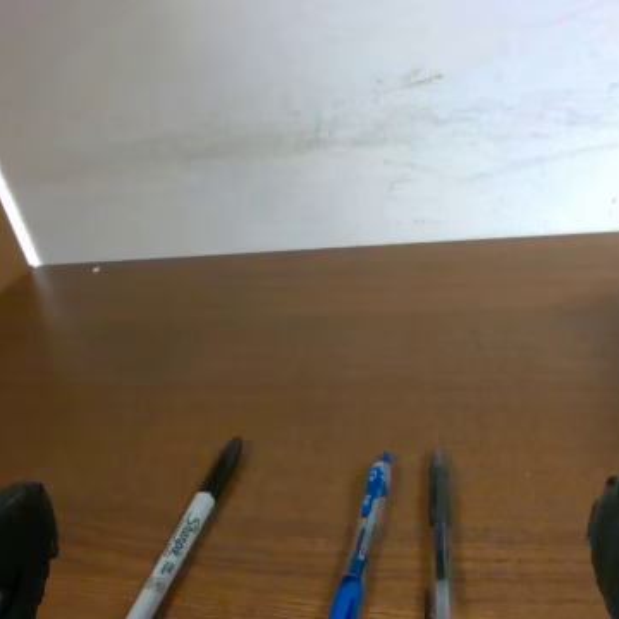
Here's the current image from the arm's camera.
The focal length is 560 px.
how far is the black-capped white marker near <208, 496> away from the gripper tips
(Unit: millimeters)
Answer:
Roughly 248 mm
For the fingertips to meet the blue pen near <360, 551>, what sideways, vertical and forward/back shift is required, in millimeters?
Answer:
16 mm right; 158 mm down; 126 mm forward
Determine whether the grey pen near <437, 475> is within 300 mm of the end-effector fingertips.
Answer:
Yes
